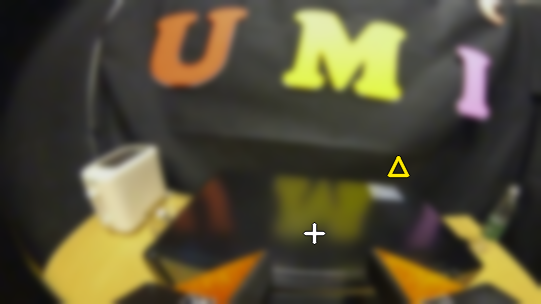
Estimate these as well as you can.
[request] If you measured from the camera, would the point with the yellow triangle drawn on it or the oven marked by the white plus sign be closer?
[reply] the oven marked by the white plus sign
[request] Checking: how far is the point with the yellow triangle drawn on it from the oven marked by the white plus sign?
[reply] 48.7 cm
